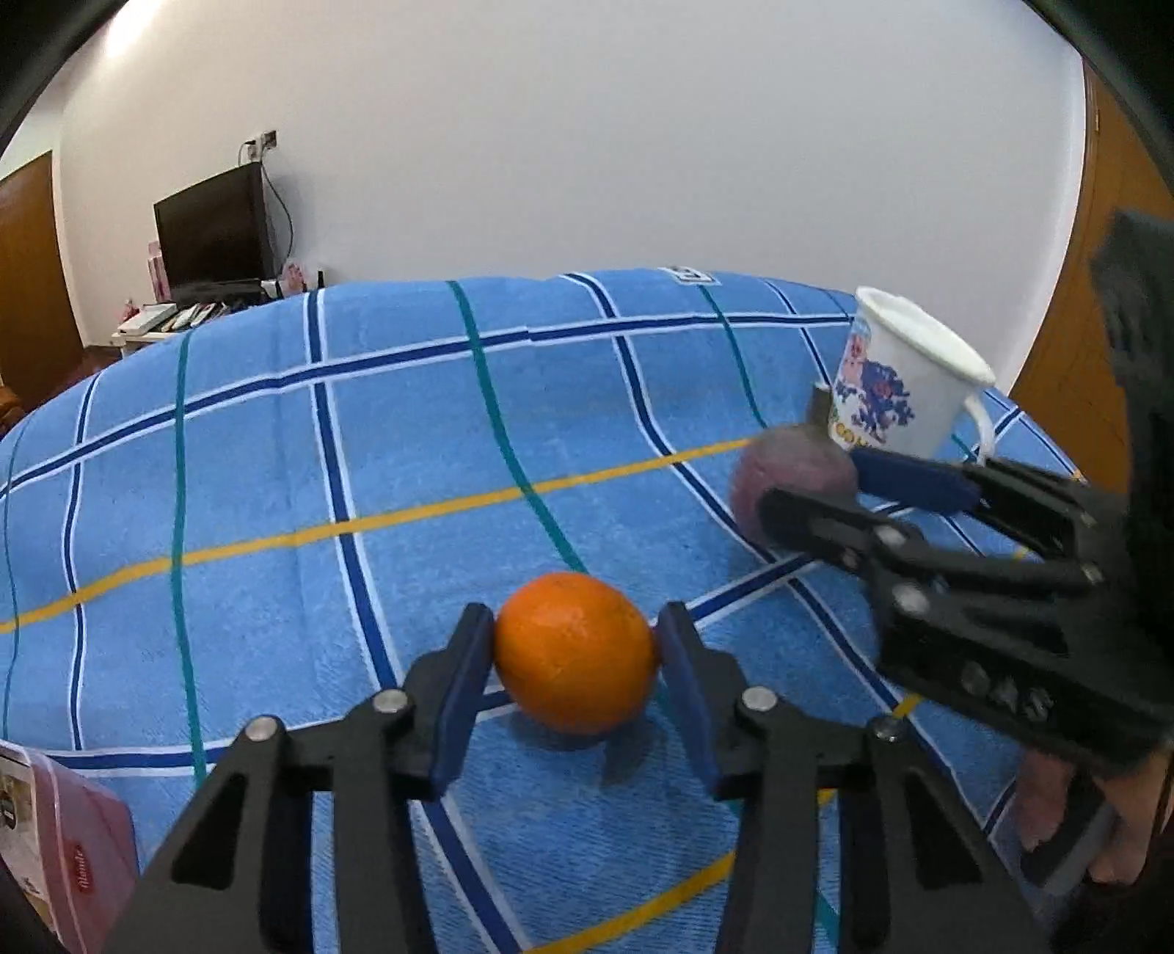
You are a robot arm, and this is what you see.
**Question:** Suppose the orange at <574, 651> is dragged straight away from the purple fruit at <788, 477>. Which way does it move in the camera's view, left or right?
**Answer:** left

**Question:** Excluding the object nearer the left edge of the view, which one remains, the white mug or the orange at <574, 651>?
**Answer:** the white mug

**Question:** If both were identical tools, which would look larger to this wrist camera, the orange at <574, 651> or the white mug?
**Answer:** the orange

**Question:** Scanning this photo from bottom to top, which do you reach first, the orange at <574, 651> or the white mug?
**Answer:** the orange

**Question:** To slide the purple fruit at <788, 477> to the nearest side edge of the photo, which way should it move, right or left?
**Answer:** right

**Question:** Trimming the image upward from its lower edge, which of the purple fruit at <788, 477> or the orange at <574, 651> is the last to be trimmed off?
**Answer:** the purple fruit

